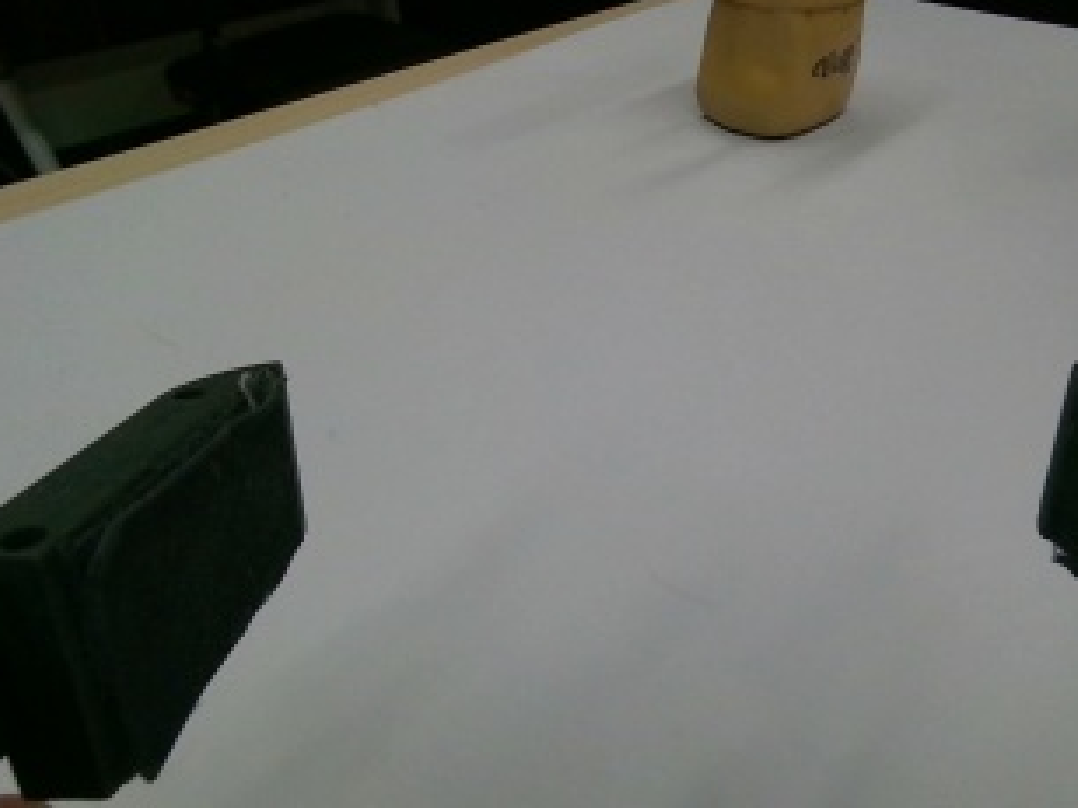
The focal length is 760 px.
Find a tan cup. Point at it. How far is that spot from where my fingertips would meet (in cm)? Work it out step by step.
Where the fingertips would meet: pixel (684, 439), depth: about 11.4 cm
Tan cup: pixel (782, 47), depth: about 34.9 cm
Forward = object depth - fingertip depth = 34.9 - 11.4 = 23.5 cm
Right of the fingertips: about 6.5 cm
Down from the fingertips: about -16.5 cm
Distance = sqrt(forward^2 + right^2 + down^2) = sqrt(23.5^2 + 6.5^2 + (-16.5)^2) = 29.4 cm
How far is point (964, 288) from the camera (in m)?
0.275
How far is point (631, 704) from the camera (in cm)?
15.9
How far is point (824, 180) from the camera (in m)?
0.344
